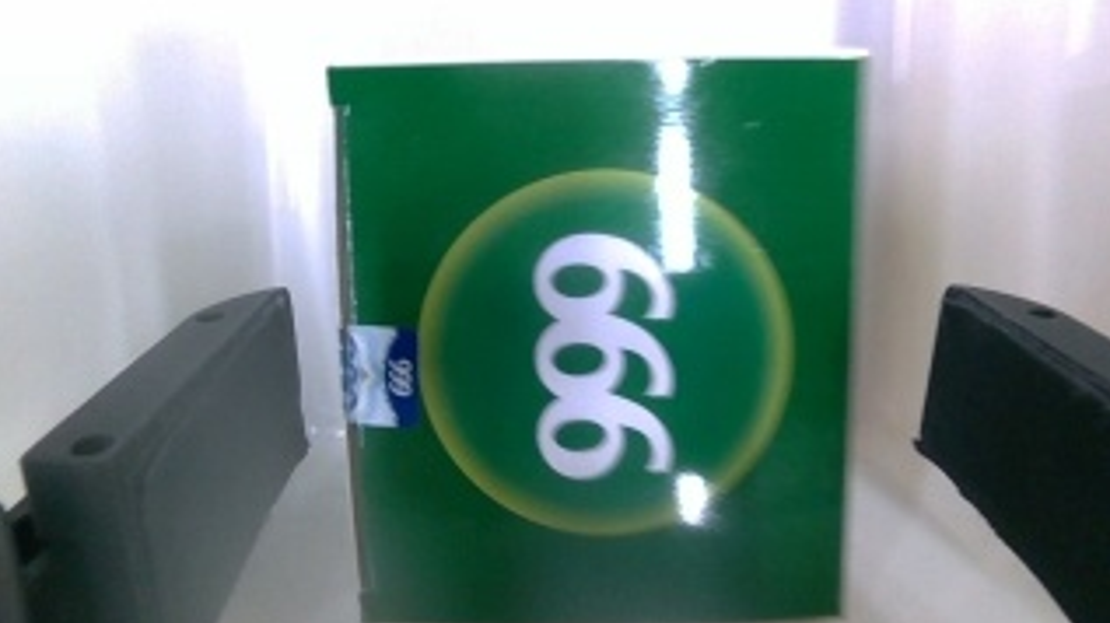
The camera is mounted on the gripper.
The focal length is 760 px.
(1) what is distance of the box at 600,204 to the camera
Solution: Roughly 10.4 cm.
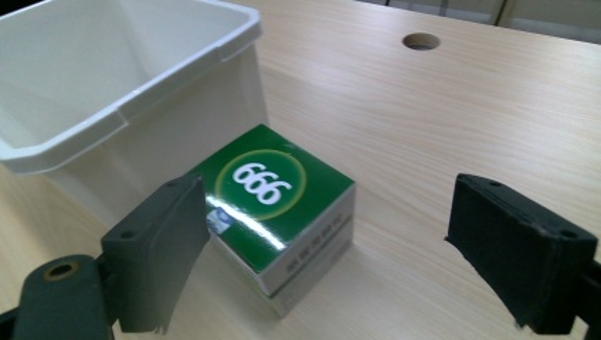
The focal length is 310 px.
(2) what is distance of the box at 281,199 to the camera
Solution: Roughly 17.3 cm.
